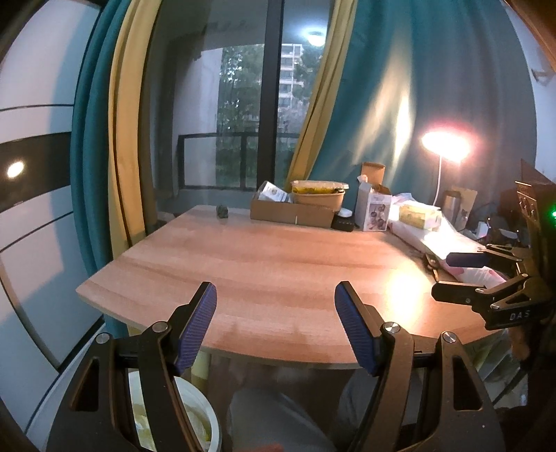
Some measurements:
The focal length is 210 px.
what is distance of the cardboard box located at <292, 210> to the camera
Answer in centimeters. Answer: 65 cm.
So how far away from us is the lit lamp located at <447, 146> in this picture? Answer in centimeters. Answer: 53 cm.
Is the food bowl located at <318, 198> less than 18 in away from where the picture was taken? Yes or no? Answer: No.
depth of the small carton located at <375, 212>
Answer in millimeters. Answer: 626 mm.
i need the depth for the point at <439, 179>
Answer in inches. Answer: 25 in.
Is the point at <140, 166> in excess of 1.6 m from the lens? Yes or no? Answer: No.
